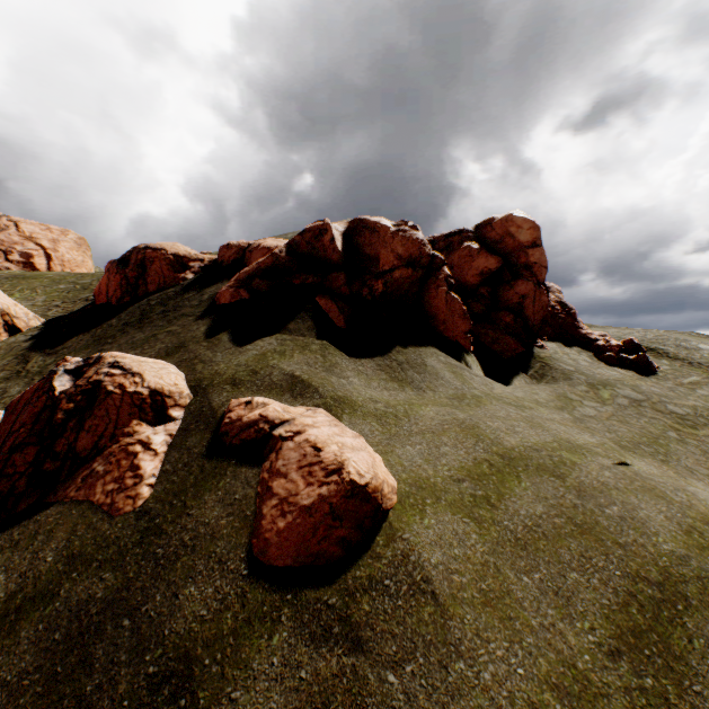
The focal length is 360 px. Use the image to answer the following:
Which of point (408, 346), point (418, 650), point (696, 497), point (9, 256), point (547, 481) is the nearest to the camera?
point (418, 650)

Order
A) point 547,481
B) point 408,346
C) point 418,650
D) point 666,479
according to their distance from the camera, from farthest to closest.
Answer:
point 408,346 → point 666,479 → point 547,481 → point 418,650

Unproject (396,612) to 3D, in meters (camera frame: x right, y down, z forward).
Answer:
(0.63, 3.87, 5.39)

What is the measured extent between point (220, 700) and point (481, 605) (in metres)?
3.97

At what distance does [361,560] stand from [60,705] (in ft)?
15.2

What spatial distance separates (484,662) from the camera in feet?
16.7

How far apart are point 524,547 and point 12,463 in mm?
11615

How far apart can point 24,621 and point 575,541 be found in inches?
398

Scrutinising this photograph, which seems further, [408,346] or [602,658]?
[408,346]

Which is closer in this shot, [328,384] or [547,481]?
[547,481]

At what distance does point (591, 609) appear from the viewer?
6.14 m

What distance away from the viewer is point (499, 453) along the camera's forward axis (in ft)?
30.0

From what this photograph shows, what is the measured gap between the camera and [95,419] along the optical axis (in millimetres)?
9276

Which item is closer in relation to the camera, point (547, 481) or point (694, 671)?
point (694, 671)

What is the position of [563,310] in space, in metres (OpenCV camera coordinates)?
(14.28, -3.01, 24.76)

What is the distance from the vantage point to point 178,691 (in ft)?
15.9

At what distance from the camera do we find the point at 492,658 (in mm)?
5152

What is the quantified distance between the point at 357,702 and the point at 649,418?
1641 cm

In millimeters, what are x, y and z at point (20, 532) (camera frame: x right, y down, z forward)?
(-7155, 3821, 7690)

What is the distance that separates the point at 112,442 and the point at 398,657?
26.3 feet

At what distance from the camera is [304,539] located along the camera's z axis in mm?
6185

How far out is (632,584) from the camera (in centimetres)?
658

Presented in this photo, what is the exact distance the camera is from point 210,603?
5694mm
